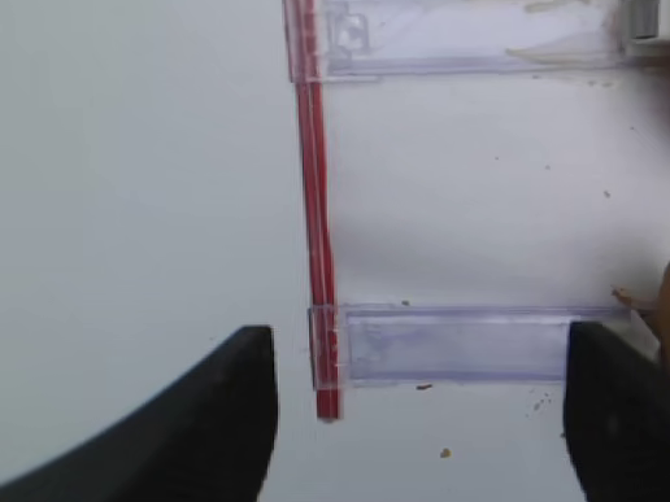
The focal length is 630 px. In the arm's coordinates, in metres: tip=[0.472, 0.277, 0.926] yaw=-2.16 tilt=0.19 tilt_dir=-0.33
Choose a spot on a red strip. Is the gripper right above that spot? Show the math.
Red strip: pixel (325, 284)
Spot straight below the gripper: (434, 220)
Error right in the picture ≈ -0.049 m
Error up in the picture ≈ -0.030 m
Picture right, in the arm's axes = (cos(yaw), sin(yaw)) = (cos(-2.16), sin(-2.16)) = (-0.556, -0.831)
Picture up, in the arm's axes = (-sin(yaw), cos(yaw)) = (0.831, -0.556)
Move = error right · picture right + error up · picture up = -0.049 · (-0.556, -0.831) + (-0.030) · (0.831, -0.556) = (0.002, 0.057) m
Goal = tip + move = (0.472, 0.277) + (0.002, 0.057) = (0.474, 0.334) m
Distance to move = √(0.002² + 0.057²) = 0.057 m
Lined up (within 0.02 m)? 0.057 ≥ 0.02, so no
